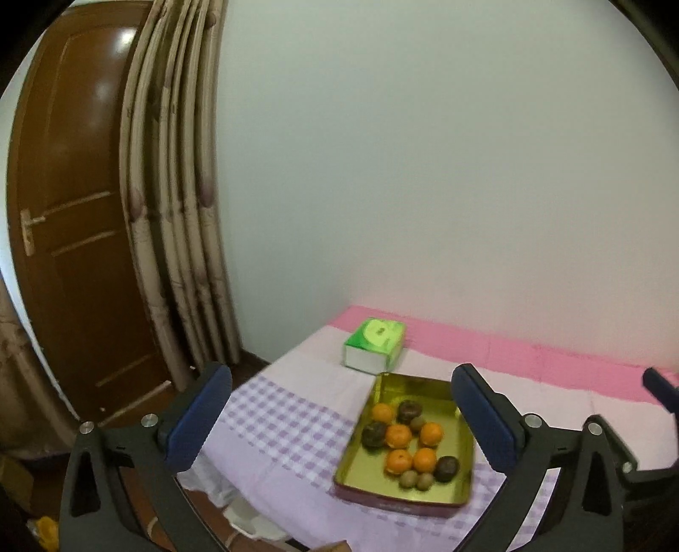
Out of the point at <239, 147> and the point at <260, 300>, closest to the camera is the point at <239, 147>.
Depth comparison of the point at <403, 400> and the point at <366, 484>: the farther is the point at <403, 400>.
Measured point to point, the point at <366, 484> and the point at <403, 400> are 18.8 centimetres apart.
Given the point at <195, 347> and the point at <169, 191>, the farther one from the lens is the point at <195, 347>.
